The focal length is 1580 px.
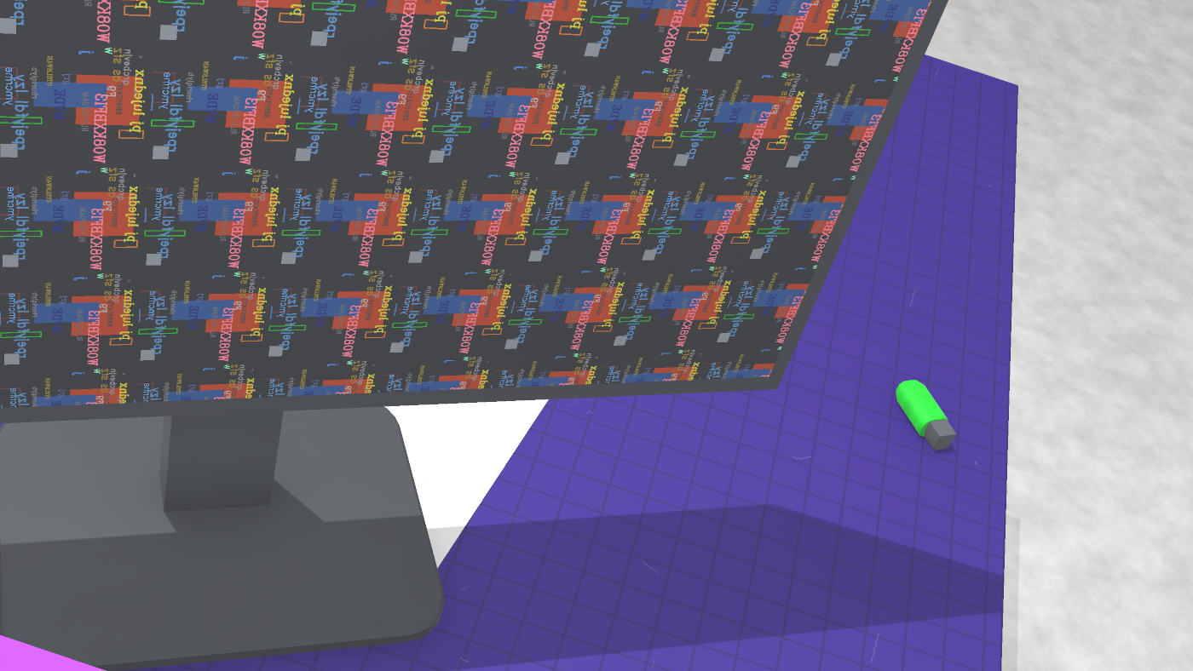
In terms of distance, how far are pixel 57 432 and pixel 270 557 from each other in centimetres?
13.9

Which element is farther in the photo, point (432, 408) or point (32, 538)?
point (432, 408)

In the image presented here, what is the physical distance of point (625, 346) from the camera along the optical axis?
0.82 metres

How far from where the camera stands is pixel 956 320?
44.49 inches

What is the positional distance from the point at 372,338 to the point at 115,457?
18.1cm

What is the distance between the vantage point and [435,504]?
89.1 centimetres

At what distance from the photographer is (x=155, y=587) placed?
0.80 m

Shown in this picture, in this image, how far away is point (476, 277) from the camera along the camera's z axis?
75.9 cm

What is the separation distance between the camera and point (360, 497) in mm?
868

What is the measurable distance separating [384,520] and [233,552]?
8.4 cm

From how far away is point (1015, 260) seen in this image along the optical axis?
8.588 ft

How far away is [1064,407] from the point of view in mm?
2366

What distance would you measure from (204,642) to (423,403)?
0.523ft

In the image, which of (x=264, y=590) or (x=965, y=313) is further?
(x=965, y=313)

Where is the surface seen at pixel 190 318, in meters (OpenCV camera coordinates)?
(-0.186, -0.008, 0.727)

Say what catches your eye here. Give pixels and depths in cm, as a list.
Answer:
- plug (925, 414): 102.3 cm

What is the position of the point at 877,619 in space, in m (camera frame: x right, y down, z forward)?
(0.161, 0.163, 0.906)
